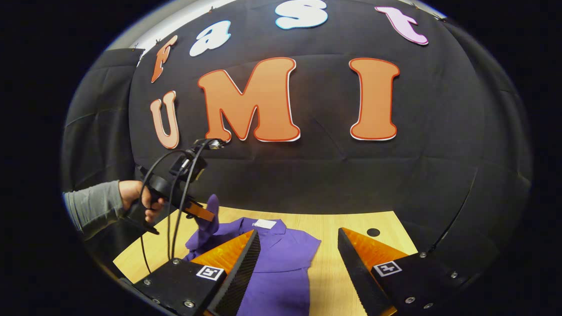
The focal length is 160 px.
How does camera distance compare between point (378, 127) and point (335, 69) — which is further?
point (378, 127)

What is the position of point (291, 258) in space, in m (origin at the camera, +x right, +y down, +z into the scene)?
(0.026, 0.350, 0.402)

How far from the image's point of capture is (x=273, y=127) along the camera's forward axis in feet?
1.566

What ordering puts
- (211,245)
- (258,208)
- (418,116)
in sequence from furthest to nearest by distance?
1. (258,208)
2. (211,245)
3. (418,116)

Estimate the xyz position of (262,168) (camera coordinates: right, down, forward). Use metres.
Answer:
(-0.066, 0.042, 0.570)

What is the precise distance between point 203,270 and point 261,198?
61.3 centimetres

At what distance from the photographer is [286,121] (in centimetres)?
46.1

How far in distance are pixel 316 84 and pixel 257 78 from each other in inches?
6.86

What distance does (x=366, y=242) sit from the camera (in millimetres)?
98

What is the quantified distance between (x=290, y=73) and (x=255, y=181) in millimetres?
453

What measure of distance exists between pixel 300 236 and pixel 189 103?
2.279 ft

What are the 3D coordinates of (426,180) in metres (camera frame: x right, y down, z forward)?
(0.584, 0.099, 0.444)

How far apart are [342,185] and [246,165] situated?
36.5 centimetres

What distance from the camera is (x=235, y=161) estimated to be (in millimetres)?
579

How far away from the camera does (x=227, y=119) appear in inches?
19.54

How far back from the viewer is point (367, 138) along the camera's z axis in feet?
1.433

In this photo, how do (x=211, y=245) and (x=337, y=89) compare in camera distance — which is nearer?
(x=337, y=89)

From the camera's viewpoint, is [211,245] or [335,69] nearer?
[335,69]

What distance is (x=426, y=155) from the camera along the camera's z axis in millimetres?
406

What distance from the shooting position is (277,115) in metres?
0.458

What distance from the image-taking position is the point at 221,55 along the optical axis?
412mm

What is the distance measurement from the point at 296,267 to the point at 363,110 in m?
0.552

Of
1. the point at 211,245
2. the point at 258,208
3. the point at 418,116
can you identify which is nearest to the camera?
the point at 418,116
